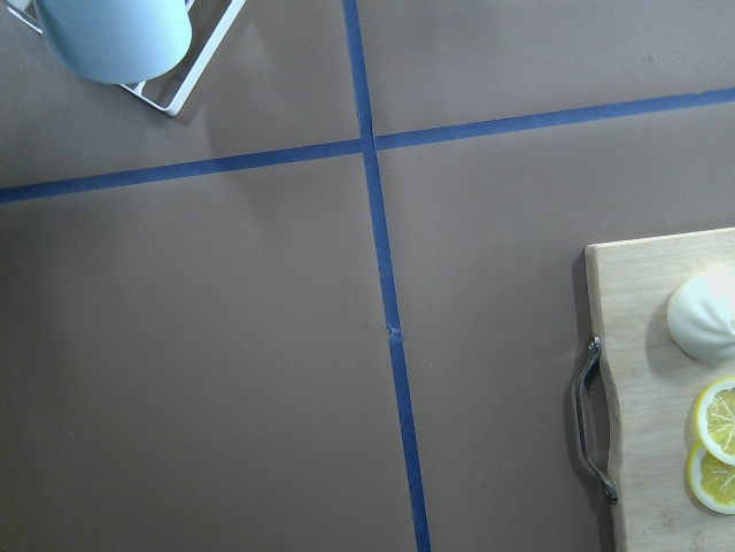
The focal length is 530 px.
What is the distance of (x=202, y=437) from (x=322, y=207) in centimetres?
18.1

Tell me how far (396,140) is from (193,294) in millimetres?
177

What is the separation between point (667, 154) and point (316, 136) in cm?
24.6

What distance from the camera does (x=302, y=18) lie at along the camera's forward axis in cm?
36.9

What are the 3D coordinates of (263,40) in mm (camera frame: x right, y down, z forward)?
(-72, -165, 369)

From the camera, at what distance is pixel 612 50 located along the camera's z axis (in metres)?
0.37

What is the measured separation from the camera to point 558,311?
1.227 feet

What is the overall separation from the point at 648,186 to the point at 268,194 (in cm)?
26.5

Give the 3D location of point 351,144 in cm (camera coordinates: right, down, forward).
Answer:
(-1.1, -9.4, 37.1)

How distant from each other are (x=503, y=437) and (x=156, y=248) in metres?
0.28

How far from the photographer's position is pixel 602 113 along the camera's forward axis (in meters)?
0.37

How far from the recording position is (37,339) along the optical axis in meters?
0.37

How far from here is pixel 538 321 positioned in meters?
0.37

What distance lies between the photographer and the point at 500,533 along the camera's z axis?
376 millimetres

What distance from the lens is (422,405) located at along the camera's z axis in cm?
37.4

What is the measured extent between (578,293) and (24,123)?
402mm

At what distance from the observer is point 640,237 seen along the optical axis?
374 millimetres

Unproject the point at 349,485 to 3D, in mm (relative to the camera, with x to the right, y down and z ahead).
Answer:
(-13, 145, 375)
